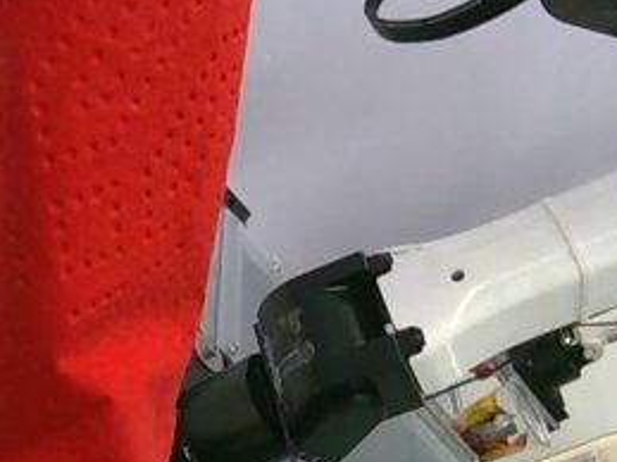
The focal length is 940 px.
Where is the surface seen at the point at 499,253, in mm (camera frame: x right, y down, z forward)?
(88, 12, 466)

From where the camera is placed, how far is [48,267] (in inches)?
2.72

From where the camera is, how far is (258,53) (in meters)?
0.735

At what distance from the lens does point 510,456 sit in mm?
1133

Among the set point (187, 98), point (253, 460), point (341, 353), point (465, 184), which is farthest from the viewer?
point (465, 184)

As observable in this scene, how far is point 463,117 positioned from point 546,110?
0.203 feet

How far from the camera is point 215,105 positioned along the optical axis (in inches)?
2.87

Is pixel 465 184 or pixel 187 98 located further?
pixel 465 184

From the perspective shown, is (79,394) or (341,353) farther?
(341,353)

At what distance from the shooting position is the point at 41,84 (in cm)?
6.5

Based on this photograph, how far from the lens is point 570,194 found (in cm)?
48.0

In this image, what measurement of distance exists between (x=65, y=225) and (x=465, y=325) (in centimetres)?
40.2

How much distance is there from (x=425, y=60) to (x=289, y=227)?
0.177 meters

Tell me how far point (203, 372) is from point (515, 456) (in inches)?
26.51

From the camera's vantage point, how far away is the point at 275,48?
2.406 ft

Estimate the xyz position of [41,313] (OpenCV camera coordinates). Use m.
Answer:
(-0.020, 0.006, 0.070)

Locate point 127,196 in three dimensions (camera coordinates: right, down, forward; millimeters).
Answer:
(-14, -3, 71)

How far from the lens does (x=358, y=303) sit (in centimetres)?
47.2

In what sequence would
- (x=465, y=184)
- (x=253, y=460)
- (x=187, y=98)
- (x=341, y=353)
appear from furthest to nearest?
(x=465, y=184) → (x=253, y=460) → (x=341, y=353) → (x=187, y=98)

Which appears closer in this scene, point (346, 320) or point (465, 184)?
point (346, 320)

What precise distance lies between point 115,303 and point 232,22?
0.075ft

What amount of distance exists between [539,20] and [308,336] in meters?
0.365

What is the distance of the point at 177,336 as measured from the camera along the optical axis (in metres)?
0.079
